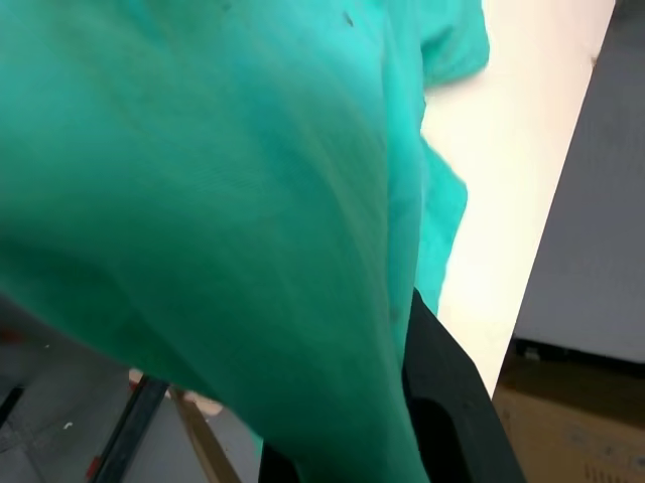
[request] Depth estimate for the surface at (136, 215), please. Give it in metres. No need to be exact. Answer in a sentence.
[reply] The surface at (136, 215) lies at roughly 0.06 m from the camera.
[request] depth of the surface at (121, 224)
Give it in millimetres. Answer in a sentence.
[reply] Relative to the camera, the surface at (121, 224) sits at a depth of 55 mm.
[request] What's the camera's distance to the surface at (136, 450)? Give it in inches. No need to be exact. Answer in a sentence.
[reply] In camera coordinates, the surface at (136, 450) has a depth of 30 in.
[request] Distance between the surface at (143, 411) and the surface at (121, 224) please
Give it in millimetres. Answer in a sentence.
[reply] A straight line from the surface at (143, 411) to the surface at (121, 224) would be 858 mm long.
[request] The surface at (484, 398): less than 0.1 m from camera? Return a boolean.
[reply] True
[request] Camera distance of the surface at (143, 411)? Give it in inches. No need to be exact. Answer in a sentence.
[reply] Relative to the camera, the surface at (143, 411) sits at a depth of 31 in.
